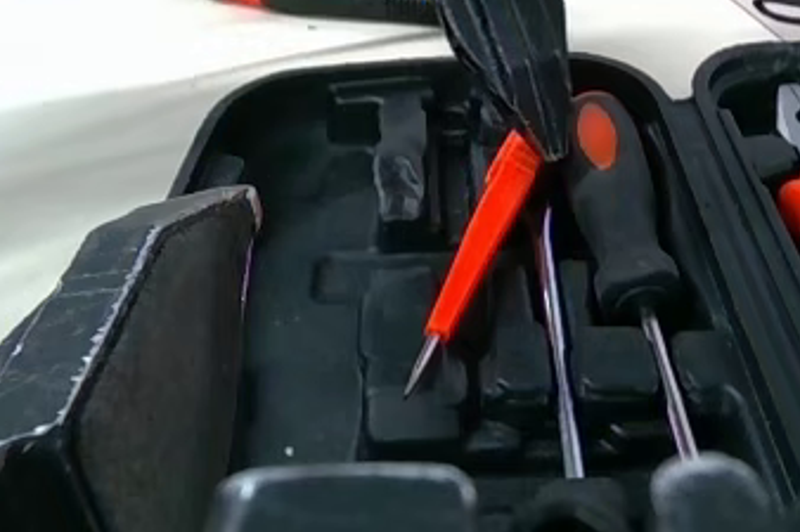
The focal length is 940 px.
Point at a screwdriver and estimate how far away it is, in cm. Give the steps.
Pixel: (635, 277)
Opposite edges: (594, 287), (676, 265)
Apparent size = sqrt((676 - 594)^2 + (287 - 265)^2) = 85 px
True size: about 2.1 cm
Distance = focal length * true size / apparent size = 940 * 2.1 / 85 = 23.2 cm
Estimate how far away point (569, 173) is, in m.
0.260
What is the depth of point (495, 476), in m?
0.203
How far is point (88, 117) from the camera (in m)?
0.331
